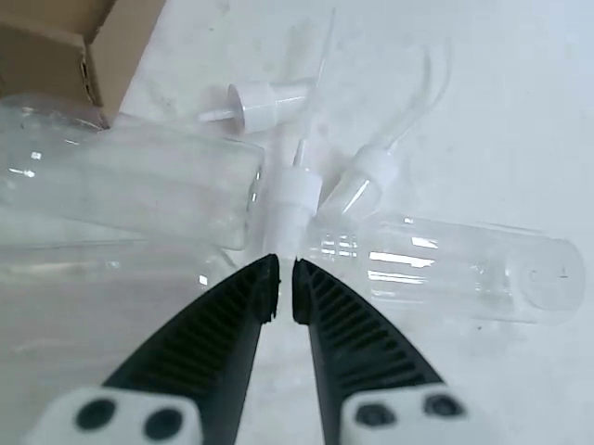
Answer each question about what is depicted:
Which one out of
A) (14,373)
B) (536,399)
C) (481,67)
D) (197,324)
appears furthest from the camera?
(481,67)

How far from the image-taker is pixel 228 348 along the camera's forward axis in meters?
0.10

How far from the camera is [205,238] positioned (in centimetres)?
18.4

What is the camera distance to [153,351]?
0.09m

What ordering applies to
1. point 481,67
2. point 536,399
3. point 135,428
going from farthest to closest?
point 481,67 → point 536,399 → point 135,428

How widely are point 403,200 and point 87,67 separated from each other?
15.5 cm

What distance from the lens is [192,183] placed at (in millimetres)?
191

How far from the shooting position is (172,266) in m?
0.18

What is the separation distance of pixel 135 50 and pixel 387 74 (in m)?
0.14

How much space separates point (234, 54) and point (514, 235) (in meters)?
0.18

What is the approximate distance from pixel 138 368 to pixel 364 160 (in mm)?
148

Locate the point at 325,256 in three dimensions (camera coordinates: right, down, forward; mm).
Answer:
(10, 16, 194)

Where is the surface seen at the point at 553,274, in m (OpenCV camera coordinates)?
(0.138, 0.029, 0.232)

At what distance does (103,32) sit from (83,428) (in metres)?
0.14

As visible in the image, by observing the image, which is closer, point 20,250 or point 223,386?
point 223,386

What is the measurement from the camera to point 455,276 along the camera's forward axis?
0.21 meters

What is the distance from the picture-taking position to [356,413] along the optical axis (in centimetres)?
7.4

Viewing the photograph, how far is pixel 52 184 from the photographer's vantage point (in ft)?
0.57

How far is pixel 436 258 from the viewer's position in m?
0.21

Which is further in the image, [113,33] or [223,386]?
[113,33]

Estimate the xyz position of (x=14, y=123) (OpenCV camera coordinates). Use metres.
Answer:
(-0.122, -0.042, 0.177)

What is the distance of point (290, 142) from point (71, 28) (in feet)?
0.39
